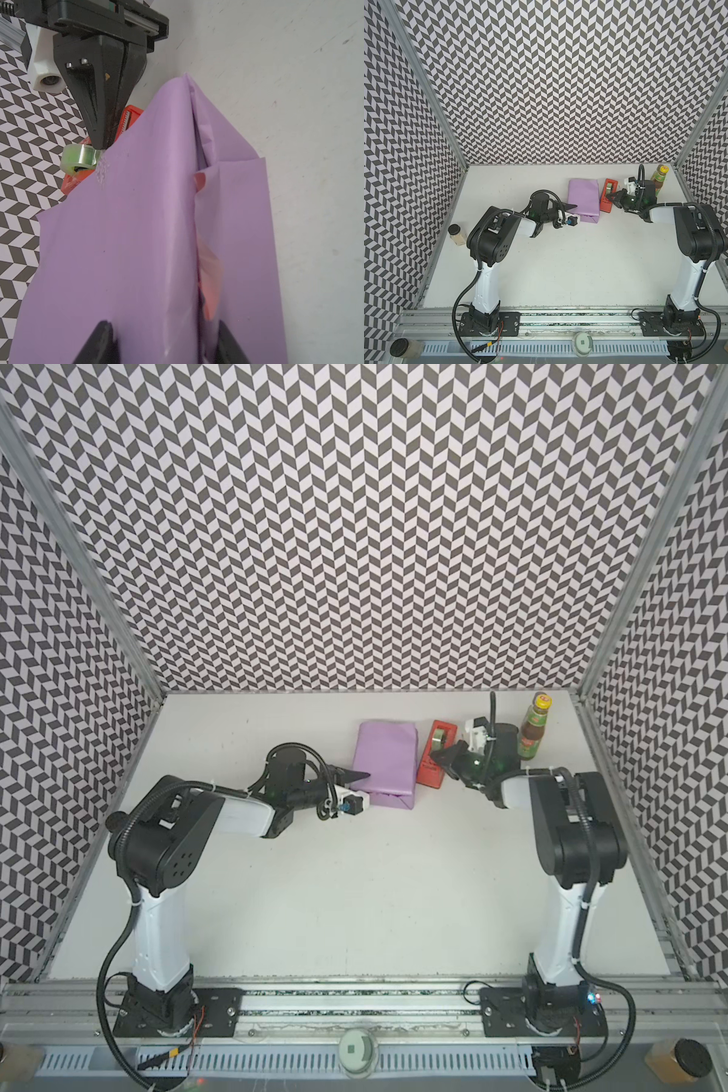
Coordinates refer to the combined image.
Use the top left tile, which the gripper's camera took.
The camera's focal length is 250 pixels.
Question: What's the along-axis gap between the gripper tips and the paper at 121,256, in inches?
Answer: 1.0 in

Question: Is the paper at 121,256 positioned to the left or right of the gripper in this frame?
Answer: left

